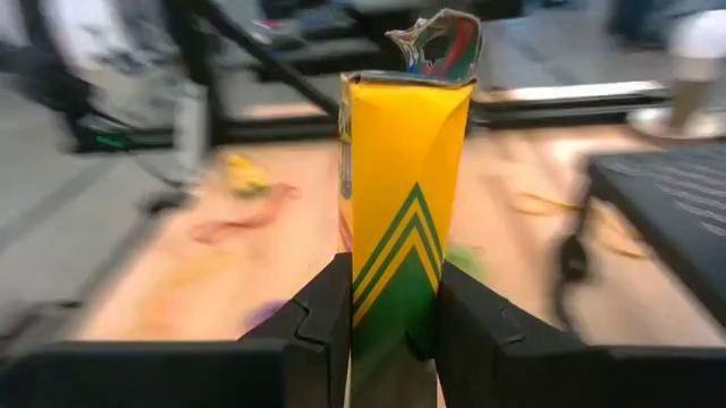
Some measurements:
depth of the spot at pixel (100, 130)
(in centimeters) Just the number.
62.1

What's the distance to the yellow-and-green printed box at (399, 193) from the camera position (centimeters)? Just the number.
7.7

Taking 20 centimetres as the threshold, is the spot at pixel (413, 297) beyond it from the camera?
Nope

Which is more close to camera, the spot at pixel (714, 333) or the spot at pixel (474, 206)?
spot at pixel (714, 333)

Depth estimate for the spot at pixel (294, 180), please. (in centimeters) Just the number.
49.7

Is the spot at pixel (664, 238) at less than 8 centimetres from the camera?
Nope

